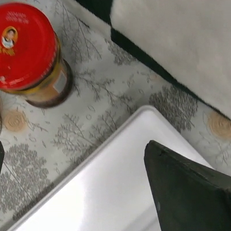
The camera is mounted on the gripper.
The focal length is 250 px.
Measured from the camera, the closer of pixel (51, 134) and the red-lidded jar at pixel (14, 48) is the red-lidded jar at pixel (14, 48).
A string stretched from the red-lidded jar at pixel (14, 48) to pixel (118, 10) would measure 94 millimetres.
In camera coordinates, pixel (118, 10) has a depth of 211 millimetres.
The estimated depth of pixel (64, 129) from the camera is 299 millimetres.
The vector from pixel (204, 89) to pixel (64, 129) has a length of 161 millimetres.
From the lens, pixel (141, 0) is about 184 millimetres away.
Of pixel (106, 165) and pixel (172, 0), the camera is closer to pixel (172, 0).
